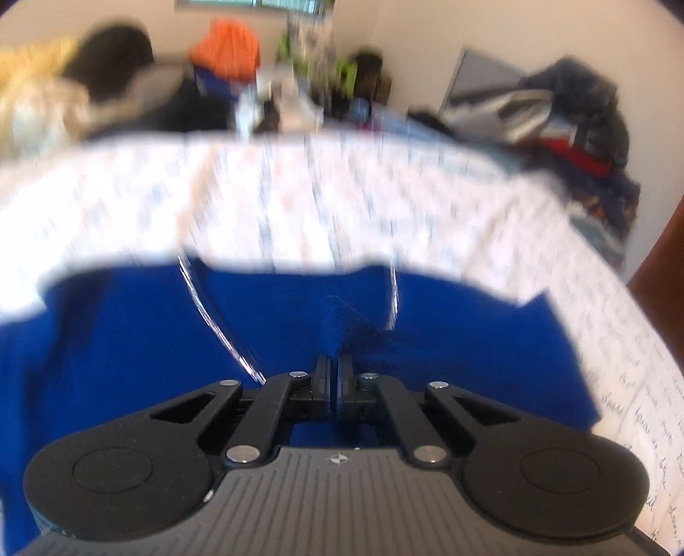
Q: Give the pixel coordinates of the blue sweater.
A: x=128, y=342
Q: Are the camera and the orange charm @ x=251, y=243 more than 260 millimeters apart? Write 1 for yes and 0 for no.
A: This image doesn't seem to have an orange charm in it.
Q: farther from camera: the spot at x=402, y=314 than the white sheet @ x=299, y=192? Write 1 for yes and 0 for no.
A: 0
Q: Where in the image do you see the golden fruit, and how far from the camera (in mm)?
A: I can't tell, because I don't see any golden fruit.
